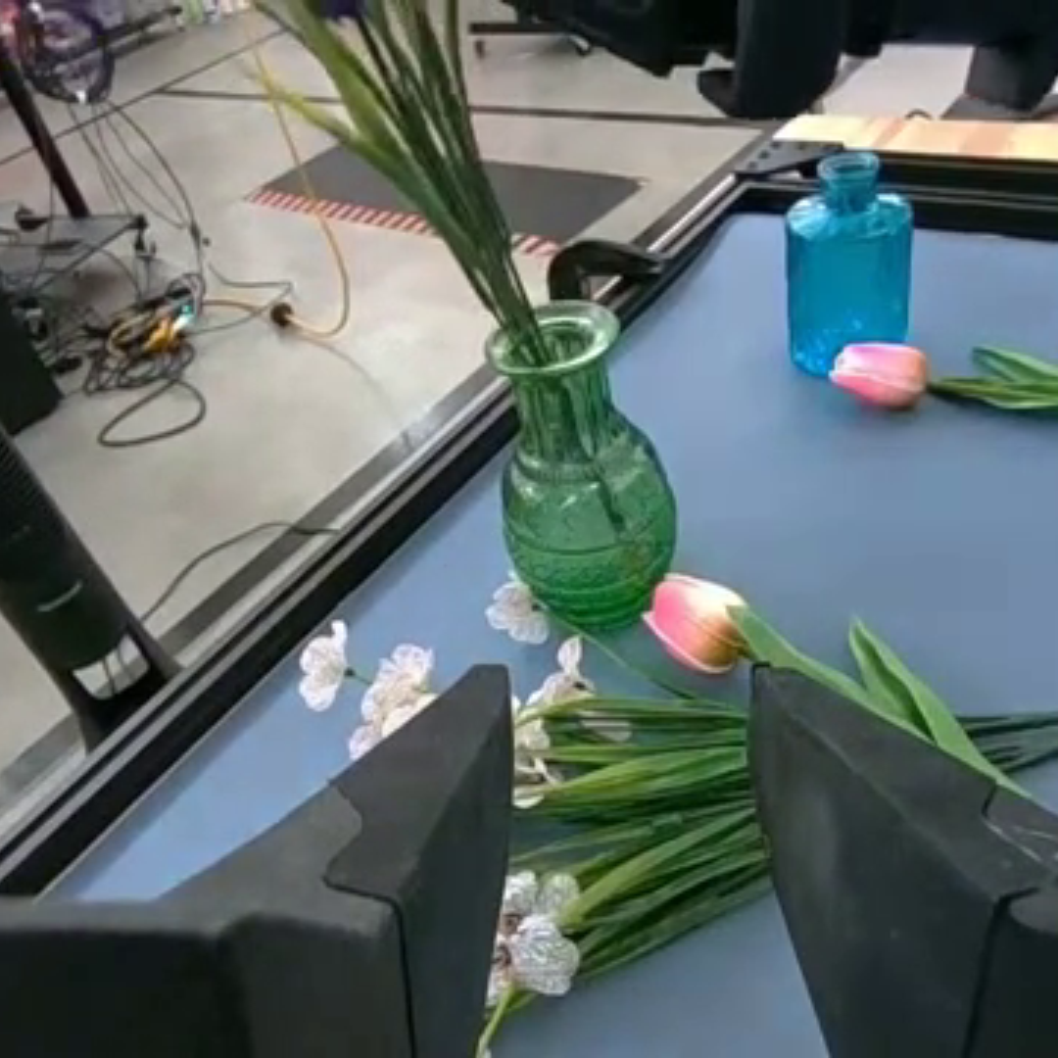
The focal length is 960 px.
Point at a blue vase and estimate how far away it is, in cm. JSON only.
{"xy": [847, 224], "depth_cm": 47.4}
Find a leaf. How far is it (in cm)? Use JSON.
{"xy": [886, 674], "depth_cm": 34.8}
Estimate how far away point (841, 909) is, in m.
0.08
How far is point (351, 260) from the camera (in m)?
2.88
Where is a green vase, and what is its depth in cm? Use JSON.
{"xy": [586, 495], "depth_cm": 36.8}
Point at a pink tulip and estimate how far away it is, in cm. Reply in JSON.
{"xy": [880, 371], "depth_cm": 47.3}
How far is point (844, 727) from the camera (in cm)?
8.7
